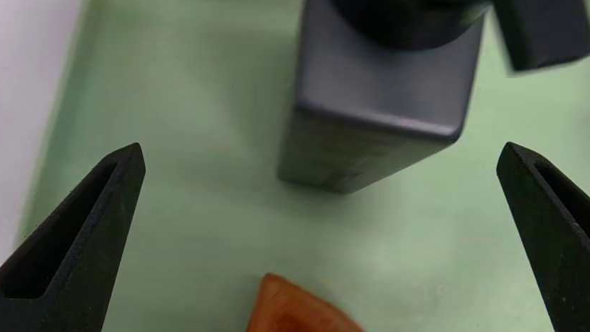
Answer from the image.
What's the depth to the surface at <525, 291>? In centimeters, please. About 19 cm.
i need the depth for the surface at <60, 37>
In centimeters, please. About 19 cm.
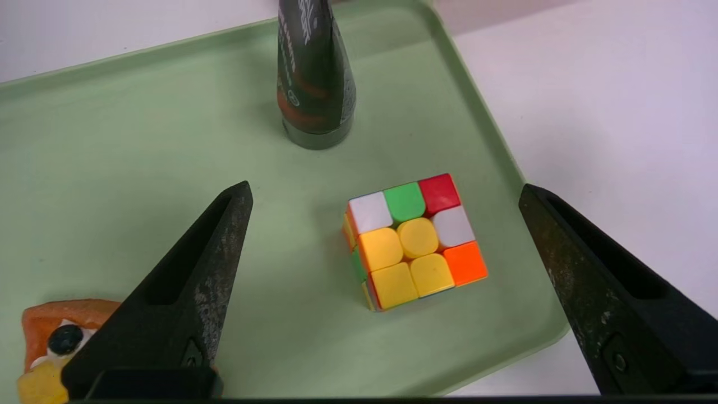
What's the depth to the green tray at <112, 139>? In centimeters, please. About 23 cm.
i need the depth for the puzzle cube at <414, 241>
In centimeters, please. About 18 cm.
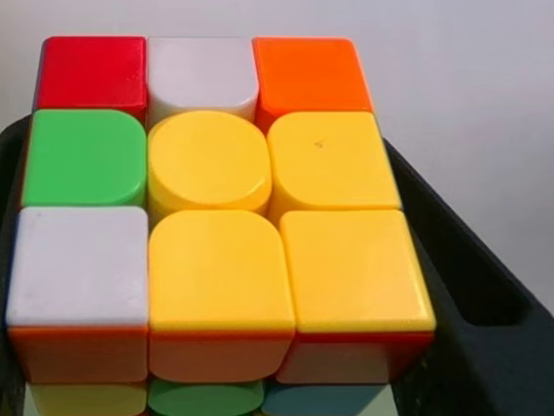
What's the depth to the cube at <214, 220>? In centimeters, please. About 9 cm.
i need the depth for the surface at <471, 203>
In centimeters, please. About 29 cm.
